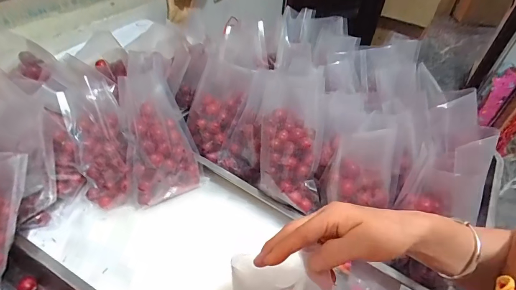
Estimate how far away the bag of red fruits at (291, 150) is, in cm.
50.2
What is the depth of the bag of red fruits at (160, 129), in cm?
55.1
